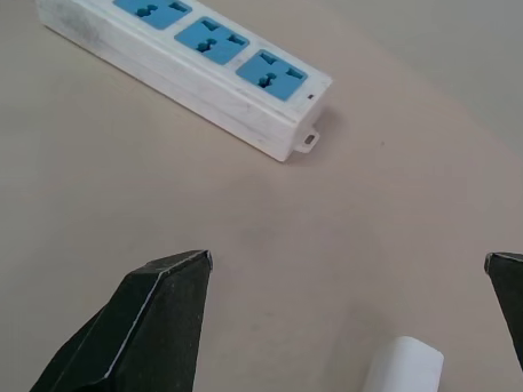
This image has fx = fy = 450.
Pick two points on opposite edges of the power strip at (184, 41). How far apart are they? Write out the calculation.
Actual size ≈ 5.5 cm
Endpoints: (157, 89), (205, 6)
Size in pixels = √((205 - 157)² + (89 - 6)²) = 96 px
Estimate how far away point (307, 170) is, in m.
0.27
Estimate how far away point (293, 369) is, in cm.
20.2
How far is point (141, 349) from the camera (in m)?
0.07
